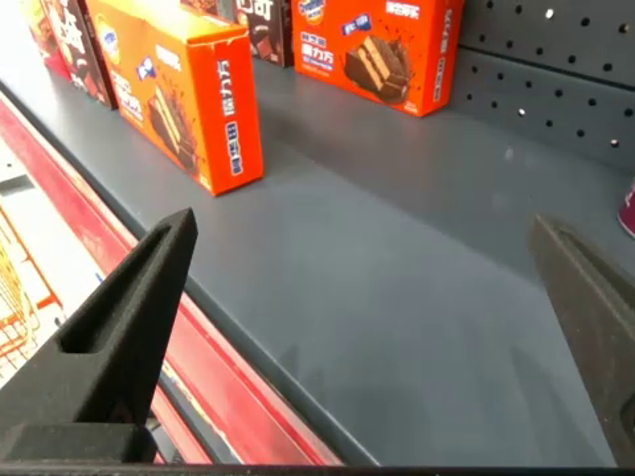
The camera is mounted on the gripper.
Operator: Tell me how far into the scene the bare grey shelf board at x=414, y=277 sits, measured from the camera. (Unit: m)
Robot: Depth: 0.269 meters.
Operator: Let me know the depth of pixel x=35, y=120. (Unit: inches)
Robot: It's about 16.7 inches away.
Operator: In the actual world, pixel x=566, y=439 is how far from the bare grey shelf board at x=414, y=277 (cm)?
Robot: I'd say 11.5 centimeters.
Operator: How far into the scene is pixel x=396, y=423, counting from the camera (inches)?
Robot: Maybe 8.0 inches.
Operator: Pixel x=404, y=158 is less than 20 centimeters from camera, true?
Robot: nope
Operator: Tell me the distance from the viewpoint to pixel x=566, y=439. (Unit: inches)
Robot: Depth: 7.7 inches.
